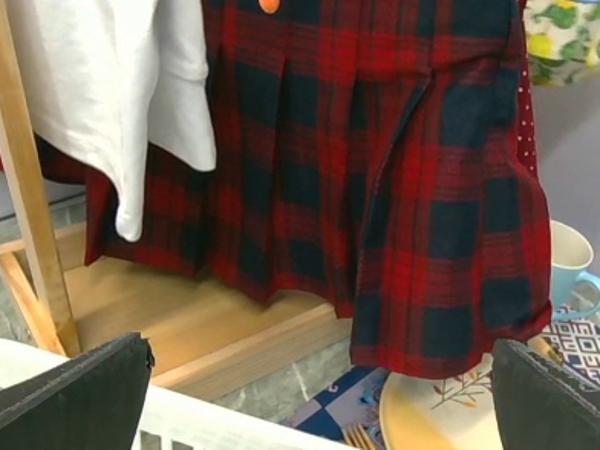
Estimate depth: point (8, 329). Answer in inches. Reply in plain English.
Point (8, 329) sits 23.4 in from the camera.
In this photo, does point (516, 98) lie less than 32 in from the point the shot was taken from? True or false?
true
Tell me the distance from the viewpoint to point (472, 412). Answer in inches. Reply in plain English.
The camera sees point (472, 412) at a depth of 22.0 in.
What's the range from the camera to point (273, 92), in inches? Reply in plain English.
Relative to the camera, point (273, 92) sits at a depth of 18.8 in.
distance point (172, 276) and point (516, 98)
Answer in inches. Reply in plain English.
The actual distance between point (172, 276) and point (516, 98) is close to 16.0 in.
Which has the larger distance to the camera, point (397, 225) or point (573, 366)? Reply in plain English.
Of point (397, 225) and point (573, 366), the one farther from the camera is point (573, 366).
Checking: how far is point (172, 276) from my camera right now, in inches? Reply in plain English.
From the viewpoint of this photo, point (172, 276) is 26.2 in away.
